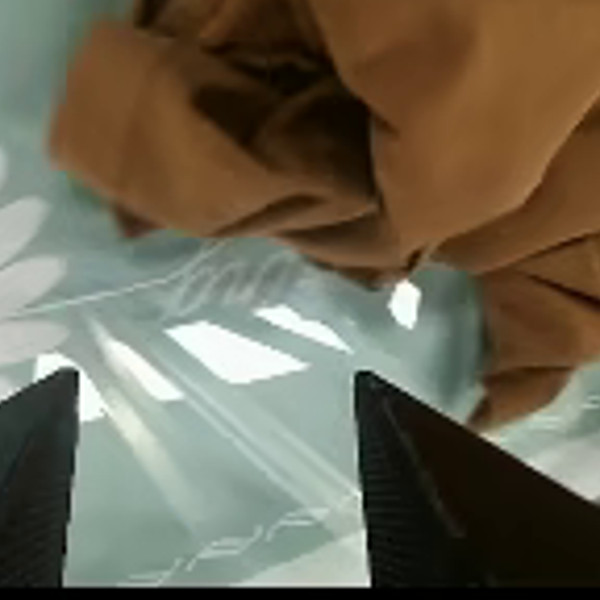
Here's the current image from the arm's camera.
how much behind the spot at pixel <60, 314> is the spot at pixel <518, 322>
Use cm.
10 cm

how much behind the spot at pixel <135, 52> is the spot at pixel <243, 406>
Use cm.
12 cm

how much behind the spot at pixel <68, 214> is the spot at pixel <235, 477>
Use cm.
8 cm

need distance the spot at pixel <235, 477> to the spot at pixel <68, 214>
Use cm.
12 cm

Please report the distance between the lens and the spot at pixel <235, 352>. Use cm.
33 cm

